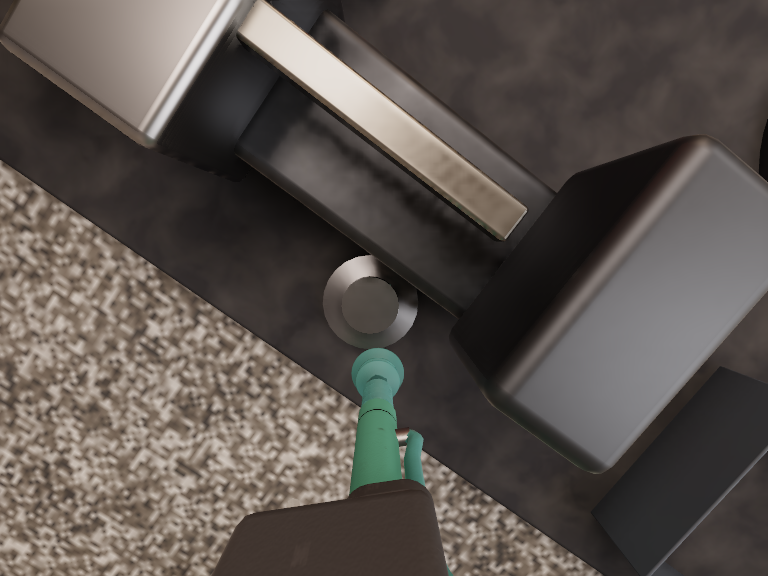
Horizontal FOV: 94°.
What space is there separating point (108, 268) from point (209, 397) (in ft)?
0.528

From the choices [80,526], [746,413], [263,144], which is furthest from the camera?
[80,526]

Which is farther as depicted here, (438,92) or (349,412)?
(349,412)

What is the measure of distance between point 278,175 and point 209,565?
429 millimetres

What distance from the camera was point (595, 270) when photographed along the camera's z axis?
0.164 meters

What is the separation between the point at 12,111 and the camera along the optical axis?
0.320m

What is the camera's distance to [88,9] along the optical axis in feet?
0.564

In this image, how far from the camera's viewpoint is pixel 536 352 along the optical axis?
167mm

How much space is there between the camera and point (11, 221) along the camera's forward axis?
0.345m

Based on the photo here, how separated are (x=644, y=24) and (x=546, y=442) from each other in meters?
0.369

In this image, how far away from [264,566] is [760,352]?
50.0 cm

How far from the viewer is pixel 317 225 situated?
1.103 feet

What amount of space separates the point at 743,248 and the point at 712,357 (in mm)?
272

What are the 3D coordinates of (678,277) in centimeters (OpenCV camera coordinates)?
(13.3, -0.5, 16.2)

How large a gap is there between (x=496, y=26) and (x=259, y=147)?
235 mm

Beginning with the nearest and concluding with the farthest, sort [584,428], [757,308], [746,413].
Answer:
[584,428]
[746,413]
[757,308]

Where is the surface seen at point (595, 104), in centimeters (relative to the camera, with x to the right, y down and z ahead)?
(19.1, -16.6, 32.4)

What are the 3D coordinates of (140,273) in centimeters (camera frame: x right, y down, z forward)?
(-24.0, -1.4, 35.3)

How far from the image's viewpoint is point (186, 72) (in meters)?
0.178

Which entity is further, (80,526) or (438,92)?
(80,526)

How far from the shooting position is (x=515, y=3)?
1.025 ft

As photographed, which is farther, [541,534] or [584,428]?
[541,534]

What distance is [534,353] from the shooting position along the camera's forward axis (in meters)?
0.168
